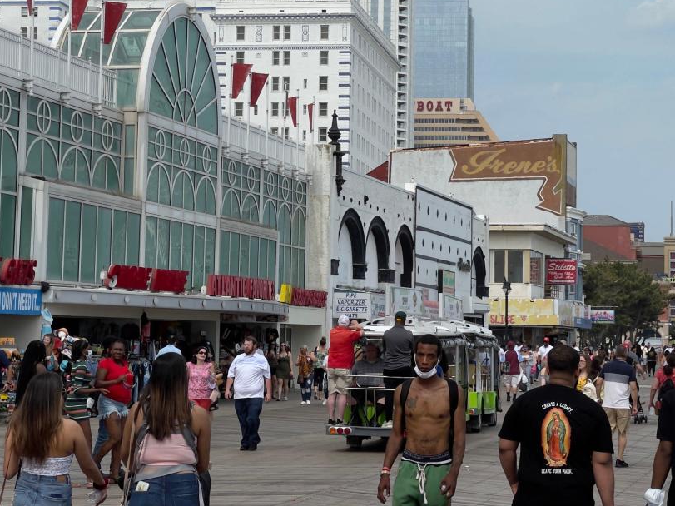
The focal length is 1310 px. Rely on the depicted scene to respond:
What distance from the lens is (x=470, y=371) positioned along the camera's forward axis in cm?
2355

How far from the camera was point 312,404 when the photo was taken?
35.2 metres

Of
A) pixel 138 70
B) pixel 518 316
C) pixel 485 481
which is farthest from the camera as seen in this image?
pixel 518 316

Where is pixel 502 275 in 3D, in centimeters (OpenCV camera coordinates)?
(980, 131, 7763)

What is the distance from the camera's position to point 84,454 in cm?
791

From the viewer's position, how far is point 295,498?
14.1m

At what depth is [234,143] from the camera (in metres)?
41.3

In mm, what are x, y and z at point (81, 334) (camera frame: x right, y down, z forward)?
(-6501, 2086, 33454)

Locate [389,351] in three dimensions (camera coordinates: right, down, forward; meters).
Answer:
(0.78, 1.47, 19.51)

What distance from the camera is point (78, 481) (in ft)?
51.9

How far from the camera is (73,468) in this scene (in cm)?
1744

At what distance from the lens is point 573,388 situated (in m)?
7.64

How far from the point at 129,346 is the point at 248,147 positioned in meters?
10.3

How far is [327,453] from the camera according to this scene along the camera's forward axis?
66.1ft

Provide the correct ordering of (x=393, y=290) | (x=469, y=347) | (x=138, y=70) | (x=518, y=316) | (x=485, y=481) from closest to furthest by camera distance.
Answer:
(x=485, y=481) → (x=469, y=347) → (x=138, y=70) → (x=393, y=290) → (x=518, y=316)

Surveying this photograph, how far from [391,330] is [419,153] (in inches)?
2362

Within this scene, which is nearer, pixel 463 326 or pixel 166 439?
pixel 166 439

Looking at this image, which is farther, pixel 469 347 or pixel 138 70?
pixel 138 70

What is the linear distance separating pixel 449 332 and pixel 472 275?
4395 cm

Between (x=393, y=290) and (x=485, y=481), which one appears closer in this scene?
(x=485, y=481)

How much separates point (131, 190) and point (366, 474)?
63.5 ft

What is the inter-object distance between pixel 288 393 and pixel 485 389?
54.2 feet

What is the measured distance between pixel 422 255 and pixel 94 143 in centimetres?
2542
